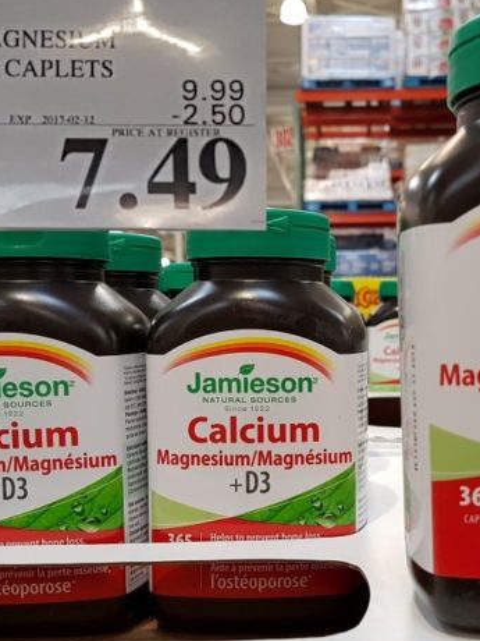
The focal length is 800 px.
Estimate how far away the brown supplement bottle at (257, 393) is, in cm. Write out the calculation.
Edge pixels: (271, 208), (271, 633)
Actual size ≈ 18.3 cm
Size in the image = 633 − 208 = 425 px
Depth = focal length × actual size ÷ size in the image = 800 × 18.3 ÷ 425 = 34.4 cm
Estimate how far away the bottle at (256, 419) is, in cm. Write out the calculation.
Edge pixels: (270, 208), (275, 633)
Actual size ≈ 18.3 cm
Size in the image = √((275 − 270)² + (633 − 208)²) = 425 px
Depth = focal length × actual size ÷ size in the image = 800 × 18.3 ÷ 425 = 34.4 cm
